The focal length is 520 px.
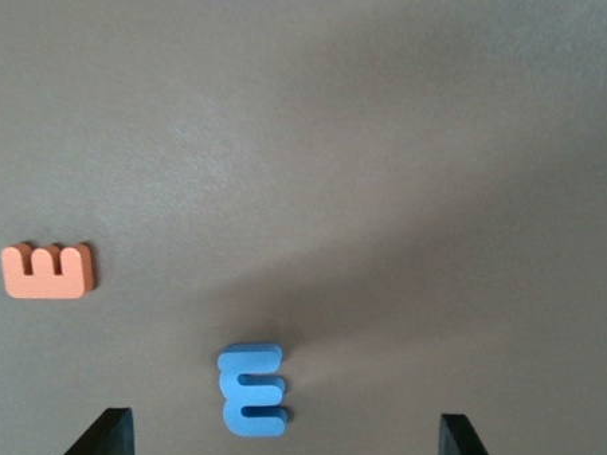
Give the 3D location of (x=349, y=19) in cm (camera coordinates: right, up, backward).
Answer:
(1.6, 7.2, -18.1)

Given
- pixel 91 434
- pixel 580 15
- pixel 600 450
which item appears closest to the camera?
pixel 91 434

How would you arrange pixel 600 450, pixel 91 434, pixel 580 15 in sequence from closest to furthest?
pixel 91 434 → pixel 580 15 → pixel 600 450

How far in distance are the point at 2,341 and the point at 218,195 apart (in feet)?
0.362

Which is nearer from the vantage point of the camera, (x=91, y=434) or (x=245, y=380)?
(x=91, y=434)

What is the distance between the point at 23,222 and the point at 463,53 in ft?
0.577

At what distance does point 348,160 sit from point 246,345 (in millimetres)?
82

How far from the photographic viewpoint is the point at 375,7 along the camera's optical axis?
0.180 meters

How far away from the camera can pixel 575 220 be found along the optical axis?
18.8 cm

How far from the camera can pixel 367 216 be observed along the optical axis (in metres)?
0.194

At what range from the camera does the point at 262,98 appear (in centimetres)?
18.9

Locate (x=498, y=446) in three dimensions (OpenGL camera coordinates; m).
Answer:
(0.080, -0.090, -0.207)

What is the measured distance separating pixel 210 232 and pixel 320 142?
2.11 inches

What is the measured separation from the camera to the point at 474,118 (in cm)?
18.4

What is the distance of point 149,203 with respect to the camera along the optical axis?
199mm

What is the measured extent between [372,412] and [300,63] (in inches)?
5.44

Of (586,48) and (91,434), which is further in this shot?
(586,48)

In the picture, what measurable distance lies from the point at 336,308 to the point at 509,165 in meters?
0.083

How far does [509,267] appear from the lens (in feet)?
0.634

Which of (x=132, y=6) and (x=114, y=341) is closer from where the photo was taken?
(x=132, y=6)

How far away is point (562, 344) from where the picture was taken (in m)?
0.197

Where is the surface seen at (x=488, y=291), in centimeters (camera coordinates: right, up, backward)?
(7.0, -2.5, -19.6)

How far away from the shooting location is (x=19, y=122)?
0.645ft
